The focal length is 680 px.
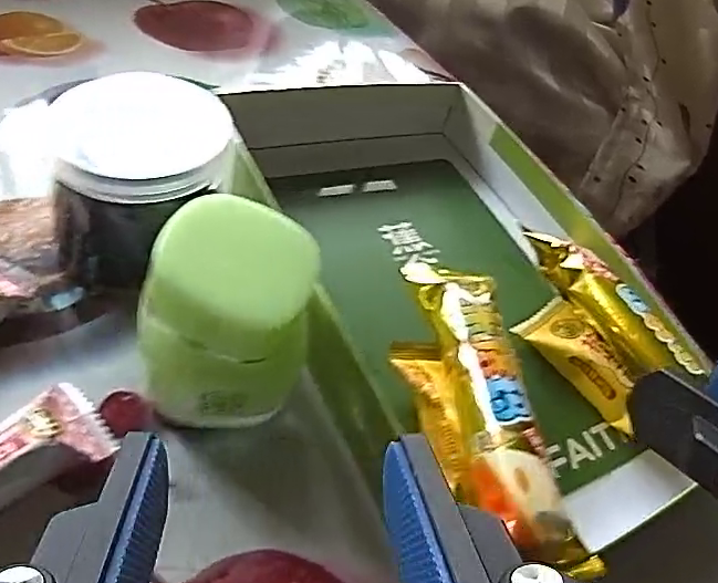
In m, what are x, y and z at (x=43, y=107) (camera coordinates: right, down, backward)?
(-0.165, -0.098, -0.325)

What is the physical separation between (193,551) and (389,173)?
0.723 ft

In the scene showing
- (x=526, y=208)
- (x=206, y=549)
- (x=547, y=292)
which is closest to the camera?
(x=206, y=549)

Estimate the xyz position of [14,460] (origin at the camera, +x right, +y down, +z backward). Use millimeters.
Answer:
(-100, 51, -178)

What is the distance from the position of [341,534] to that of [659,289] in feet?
2.775

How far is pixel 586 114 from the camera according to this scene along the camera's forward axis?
2.231 feet

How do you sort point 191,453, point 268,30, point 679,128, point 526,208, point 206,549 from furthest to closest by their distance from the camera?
point 679,128 → point 268,30 → point 526,208 → point 191,453 → point 206,549

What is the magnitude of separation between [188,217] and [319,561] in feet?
0.382

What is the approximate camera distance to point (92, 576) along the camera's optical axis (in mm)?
78

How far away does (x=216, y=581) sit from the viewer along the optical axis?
0.192m

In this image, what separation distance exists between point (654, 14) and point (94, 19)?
1.745ft

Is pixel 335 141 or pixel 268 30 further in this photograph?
pixel 268 30

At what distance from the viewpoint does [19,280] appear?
9.25 inches

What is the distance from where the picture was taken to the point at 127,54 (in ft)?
1.245

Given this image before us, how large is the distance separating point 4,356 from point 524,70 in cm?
60.0

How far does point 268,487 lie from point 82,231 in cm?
11.9

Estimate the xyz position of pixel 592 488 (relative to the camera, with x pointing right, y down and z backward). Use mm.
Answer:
(93, 76, -249)

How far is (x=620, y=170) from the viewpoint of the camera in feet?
2.202

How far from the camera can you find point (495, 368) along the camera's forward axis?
0.220 meters

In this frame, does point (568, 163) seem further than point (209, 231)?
Yes

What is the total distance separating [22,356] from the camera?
224mm

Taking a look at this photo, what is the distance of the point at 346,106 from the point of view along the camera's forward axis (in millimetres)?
341

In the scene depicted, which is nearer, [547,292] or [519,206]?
[547,292]
